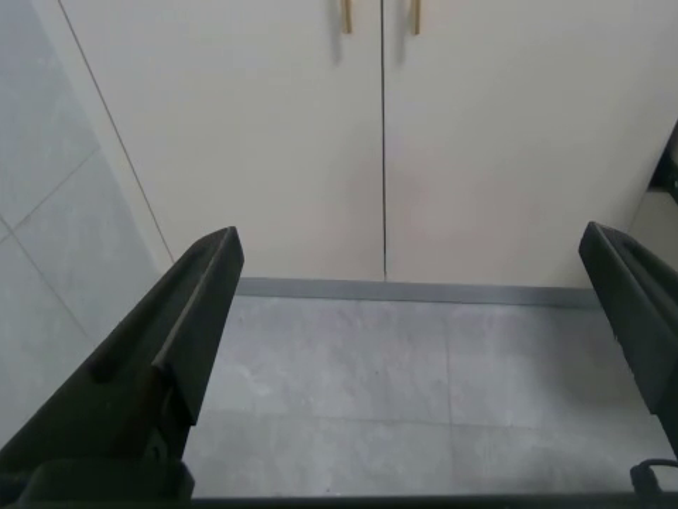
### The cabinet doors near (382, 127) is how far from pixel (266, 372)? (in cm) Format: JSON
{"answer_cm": 50.9}

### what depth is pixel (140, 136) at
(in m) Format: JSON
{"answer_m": 0.731}

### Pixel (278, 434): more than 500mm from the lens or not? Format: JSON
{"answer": true}

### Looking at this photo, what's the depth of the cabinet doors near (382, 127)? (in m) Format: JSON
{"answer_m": 0.665}

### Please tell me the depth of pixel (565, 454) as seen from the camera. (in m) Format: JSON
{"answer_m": 0.715}

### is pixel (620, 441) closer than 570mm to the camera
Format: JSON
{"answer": false}

